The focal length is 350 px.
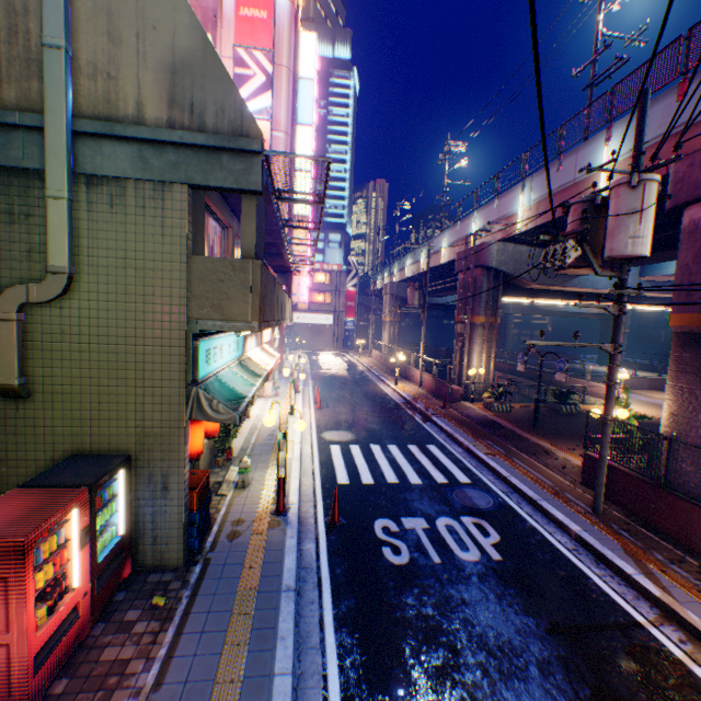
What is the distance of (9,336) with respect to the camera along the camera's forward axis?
530cm

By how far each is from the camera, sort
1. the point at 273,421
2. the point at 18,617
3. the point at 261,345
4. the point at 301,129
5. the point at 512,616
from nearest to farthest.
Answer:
the point at 18,617, the point at 512,616, the point at 273,421, the point at 261,345, the point at 301,129

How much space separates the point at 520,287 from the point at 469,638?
20.0 metres

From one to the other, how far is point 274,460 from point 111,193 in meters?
8.14

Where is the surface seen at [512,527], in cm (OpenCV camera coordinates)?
(383, 420, 831)

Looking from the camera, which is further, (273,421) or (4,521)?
(273,421)

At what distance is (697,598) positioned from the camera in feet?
19.9

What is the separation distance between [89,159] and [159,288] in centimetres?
216

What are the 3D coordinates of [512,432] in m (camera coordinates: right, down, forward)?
(6.72, 3.39, 14.57)

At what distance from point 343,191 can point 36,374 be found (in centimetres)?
8125

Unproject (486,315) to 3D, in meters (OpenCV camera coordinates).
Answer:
(7.82, -1.98, 20.11)

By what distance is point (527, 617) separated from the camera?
574 centimetres

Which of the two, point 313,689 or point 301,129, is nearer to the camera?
point 313,689

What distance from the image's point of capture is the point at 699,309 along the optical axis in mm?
8797

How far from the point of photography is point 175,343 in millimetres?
5855

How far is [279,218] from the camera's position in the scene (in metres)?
9.80

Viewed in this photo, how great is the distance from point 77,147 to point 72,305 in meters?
2.41

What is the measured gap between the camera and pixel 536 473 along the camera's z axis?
10969 millimetres

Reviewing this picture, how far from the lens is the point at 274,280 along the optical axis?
849cm

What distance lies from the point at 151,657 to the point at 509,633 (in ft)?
16.8

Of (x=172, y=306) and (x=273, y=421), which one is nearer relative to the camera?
(x=172, y=306)

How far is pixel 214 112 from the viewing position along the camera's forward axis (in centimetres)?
561

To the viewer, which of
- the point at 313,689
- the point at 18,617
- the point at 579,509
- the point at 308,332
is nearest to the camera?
the point at 18,617
